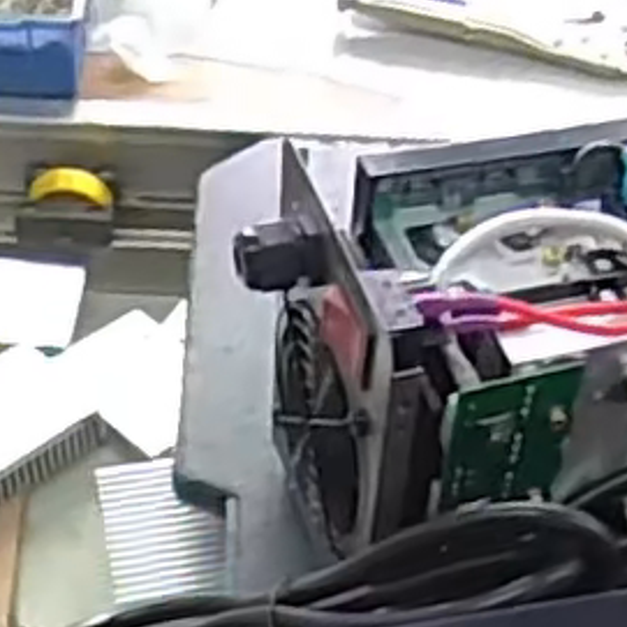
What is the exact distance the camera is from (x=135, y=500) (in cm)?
61.4

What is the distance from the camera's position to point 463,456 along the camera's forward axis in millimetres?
432

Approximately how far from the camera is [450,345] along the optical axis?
0.429 metres

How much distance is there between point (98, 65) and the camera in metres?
0.807

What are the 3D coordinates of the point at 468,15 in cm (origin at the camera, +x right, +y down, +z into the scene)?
(10.0, -19.0, 83.5)

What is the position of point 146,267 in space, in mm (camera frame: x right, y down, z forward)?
(-94, -26, 745)

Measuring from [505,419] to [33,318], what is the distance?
347 millimetres

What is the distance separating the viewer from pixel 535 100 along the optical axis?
78.9 cm

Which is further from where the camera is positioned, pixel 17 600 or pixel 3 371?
pixel 3 371

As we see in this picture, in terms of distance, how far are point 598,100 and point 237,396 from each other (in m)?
0.347

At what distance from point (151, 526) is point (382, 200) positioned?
0.721 ft

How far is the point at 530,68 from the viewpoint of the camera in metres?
0.829

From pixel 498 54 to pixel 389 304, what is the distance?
47.4 centimetres

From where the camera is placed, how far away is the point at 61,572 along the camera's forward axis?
62.2 cm

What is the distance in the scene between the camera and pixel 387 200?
46.6 cm

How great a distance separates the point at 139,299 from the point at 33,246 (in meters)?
0.064

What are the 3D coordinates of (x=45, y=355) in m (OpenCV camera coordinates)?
(-0.139, 0.022, 0.680)

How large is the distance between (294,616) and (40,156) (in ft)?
1.358

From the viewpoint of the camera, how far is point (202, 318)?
0.628 metres
